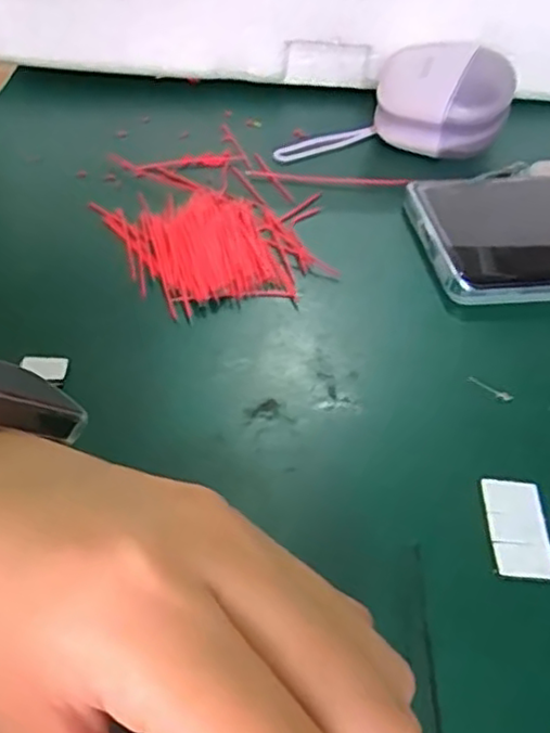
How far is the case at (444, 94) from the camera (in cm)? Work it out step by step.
Endpoints: (375, 97), (514, 97)
True span ≈ 6.5 cm
Span in pixels = 514 − 375 = 139 px
Focal length ≈ 720 px
Distance = focal length × true span ÷ span in pixels = 720 × 6.5 ÷ 139 = 33.7 cm
